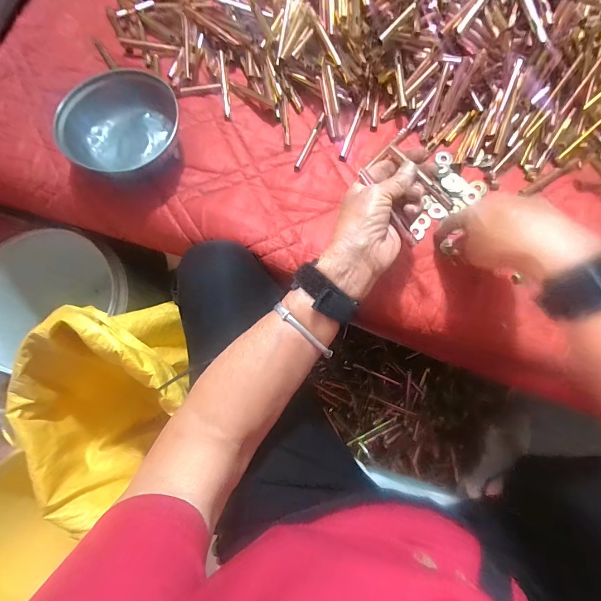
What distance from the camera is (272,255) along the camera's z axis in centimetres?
39.6

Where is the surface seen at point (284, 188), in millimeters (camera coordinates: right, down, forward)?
(-20, -145, 424)

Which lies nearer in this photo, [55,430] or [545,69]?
[545,69]

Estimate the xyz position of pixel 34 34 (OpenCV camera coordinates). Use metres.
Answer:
(-0.399, -0.399, 0.494)

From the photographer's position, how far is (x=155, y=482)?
241 mm

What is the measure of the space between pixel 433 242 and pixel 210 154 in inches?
12.08

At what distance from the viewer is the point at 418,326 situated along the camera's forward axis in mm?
389

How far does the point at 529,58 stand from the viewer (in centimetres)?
40.5

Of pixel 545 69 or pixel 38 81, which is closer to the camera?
pixel 545 69

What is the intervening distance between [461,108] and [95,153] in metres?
0.48

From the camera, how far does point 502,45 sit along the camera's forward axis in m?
0.40

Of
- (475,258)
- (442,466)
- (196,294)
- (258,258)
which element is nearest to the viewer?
(475,258)

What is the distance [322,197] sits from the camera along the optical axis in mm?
423

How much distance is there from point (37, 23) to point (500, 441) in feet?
3.68

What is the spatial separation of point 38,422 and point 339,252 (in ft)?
1.55

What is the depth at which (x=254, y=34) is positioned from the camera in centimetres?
43.4

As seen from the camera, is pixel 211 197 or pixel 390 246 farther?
pixel 211 197

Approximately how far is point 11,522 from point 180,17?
81.5 centimetres

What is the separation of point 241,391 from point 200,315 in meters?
0.11

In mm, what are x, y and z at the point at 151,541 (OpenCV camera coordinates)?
(-86, 138, 189)

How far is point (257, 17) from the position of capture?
0.43 meters

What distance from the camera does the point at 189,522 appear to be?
0.675ft

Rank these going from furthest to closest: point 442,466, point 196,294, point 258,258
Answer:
1. point 442,466
2. point 258,258
3. point 196,294
